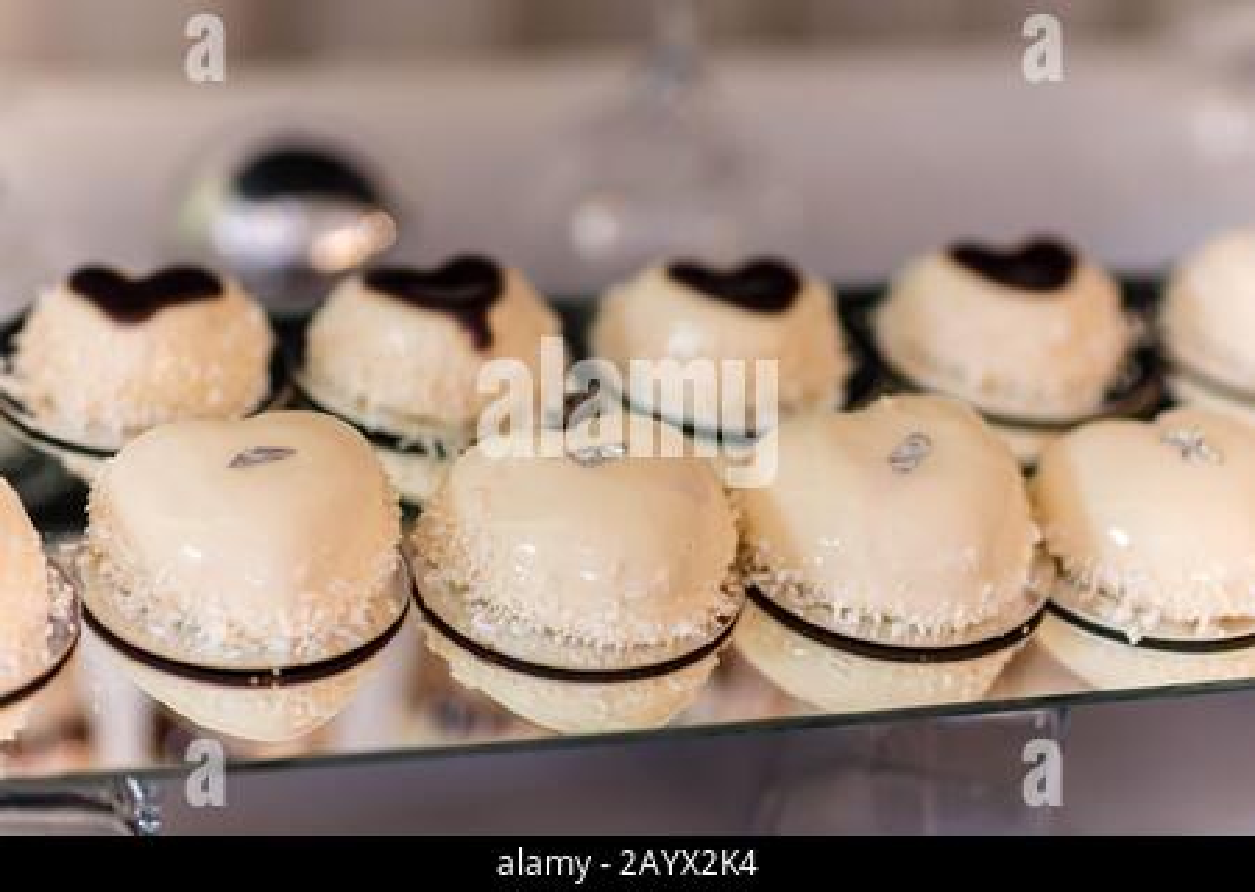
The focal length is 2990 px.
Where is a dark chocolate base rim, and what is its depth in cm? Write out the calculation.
Pixel: (249, 673)
Endpoints: (93, 631), (383, 648)
Size in pixels = √((383 - 93)² + (648 - 631)²) = 290 px
True size ≈ 5.7 cm
Distance = focal length × true size / size in pixels = 2990 × 5.7 / 290 = 58.8 cm
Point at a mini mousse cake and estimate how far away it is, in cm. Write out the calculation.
Pixel: (578, 581)
Endpoints: (414, 533), (732, 623)
Size in pixels = √((732 - 414)² + (623 - 533)²) = 330 px
True size ≈ 6.6 cm
Distance = focal length × true size / size in pixels = 2990 × 6.6 / 330 = 59.8 cm
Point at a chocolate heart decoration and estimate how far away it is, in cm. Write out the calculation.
Pixel: (143, 291)
Endpoints: (73, 291), (221, 288)
Size in pixels = √((221 - 73)² + (291 - 288)²) = 148 px
True size ≈ 3.3 cm
Distance = focal length × true size / size in pixels = 2990 × 3.3 / 148 = 66.7 cm
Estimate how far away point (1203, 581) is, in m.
0.622
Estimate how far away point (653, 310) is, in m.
0.696
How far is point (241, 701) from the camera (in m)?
0.576
